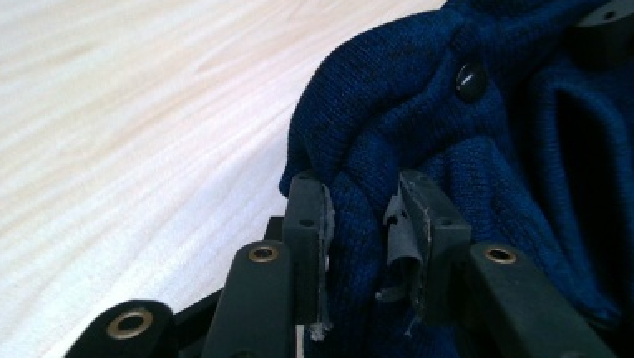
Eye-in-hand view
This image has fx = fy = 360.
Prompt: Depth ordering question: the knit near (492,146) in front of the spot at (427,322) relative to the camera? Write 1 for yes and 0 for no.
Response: 0

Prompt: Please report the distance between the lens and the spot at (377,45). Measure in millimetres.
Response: 85 millimetres

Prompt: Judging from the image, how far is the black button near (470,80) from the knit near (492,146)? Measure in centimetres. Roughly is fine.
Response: 2 centimetres

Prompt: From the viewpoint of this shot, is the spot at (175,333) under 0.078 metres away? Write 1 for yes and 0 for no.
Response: 1

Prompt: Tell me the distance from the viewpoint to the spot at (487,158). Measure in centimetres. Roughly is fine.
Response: 9 centimetres

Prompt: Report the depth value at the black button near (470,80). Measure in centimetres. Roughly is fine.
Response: 9 centimetres

